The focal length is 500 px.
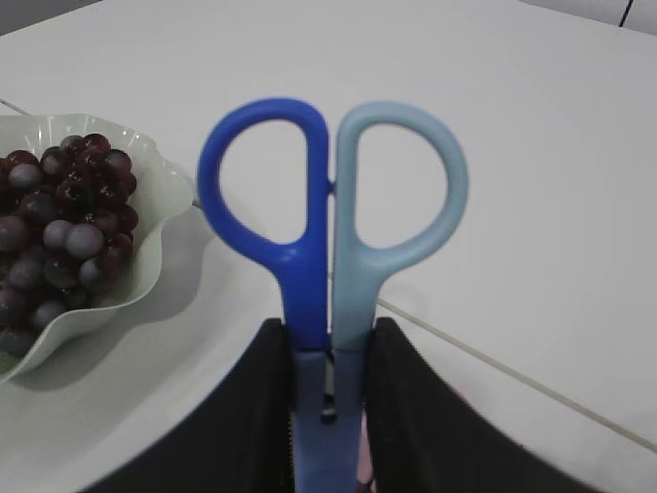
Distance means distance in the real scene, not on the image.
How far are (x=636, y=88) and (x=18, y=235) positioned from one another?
577 millimetres

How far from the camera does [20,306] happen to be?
0.877ft

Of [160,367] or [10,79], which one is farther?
[10,79]

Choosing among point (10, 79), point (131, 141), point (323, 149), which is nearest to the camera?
point (323, 149)

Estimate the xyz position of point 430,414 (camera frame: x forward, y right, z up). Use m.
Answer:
(0.078, 0.015, -0.029)

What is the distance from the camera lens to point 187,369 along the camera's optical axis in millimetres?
281

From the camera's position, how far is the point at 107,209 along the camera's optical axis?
0.309 meters

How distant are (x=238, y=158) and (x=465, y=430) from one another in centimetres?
38.0

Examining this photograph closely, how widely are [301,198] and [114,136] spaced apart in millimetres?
142

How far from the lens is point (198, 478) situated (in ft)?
0.205

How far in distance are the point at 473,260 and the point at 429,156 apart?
0.124 metres

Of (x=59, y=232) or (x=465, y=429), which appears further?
(x=59, y=232)

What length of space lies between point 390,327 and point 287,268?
0.027m

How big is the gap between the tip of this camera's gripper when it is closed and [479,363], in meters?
0.196

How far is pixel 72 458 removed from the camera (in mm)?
245

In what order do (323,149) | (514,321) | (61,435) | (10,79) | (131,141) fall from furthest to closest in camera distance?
1. (10,79)
2. (131,141)
3. (514,321)
4. (61,435)
5. (323,149)

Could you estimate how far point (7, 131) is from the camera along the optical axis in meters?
0.365

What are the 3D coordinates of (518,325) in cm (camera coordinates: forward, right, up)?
(30.9, 11.5, -6.0)

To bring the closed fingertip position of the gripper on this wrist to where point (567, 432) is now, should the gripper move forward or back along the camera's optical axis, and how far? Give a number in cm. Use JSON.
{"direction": "forward", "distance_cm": 13.7}

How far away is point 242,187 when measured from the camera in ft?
1.317

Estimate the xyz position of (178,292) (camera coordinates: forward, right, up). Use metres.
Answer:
(0.322, -0.097, -0.042)

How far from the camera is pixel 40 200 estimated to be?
11.12 inches

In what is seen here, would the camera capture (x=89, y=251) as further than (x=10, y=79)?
No

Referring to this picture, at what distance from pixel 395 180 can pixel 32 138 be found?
0.274m

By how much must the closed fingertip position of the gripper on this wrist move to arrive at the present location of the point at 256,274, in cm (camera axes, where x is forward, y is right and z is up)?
(21.3, -4.8, -0.6)

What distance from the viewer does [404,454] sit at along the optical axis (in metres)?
0.075

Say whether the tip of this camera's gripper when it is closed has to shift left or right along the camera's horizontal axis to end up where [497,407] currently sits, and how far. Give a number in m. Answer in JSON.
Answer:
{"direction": "right", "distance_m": 0.089}
